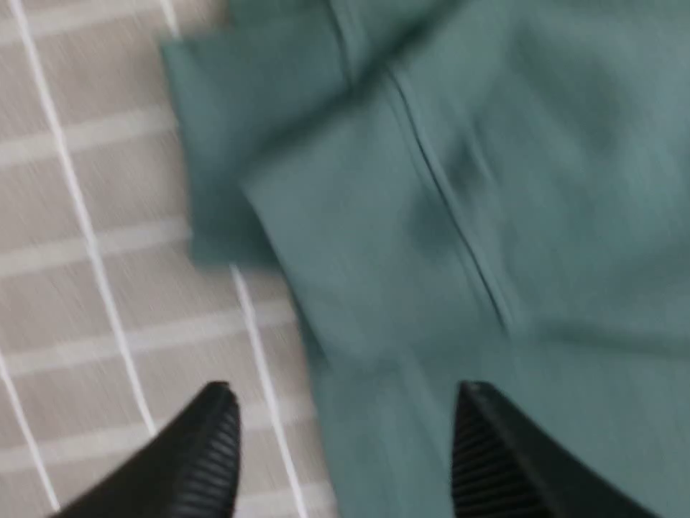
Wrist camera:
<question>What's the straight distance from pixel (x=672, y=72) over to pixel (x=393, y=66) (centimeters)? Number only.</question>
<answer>8.3</answer>
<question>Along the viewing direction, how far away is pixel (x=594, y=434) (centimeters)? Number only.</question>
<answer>22.9</answer>
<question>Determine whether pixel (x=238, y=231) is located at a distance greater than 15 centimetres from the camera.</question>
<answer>Yep</answer>
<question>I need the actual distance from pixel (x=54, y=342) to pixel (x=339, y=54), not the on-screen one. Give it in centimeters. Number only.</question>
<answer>14.2</answer>
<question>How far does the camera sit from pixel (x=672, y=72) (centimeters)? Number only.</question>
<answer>19.7</answer>
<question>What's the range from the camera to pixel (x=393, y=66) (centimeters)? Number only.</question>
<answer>20.3</answer>
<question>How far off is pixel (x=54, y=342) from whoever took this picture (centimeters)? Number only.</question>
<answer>23.1</answer>
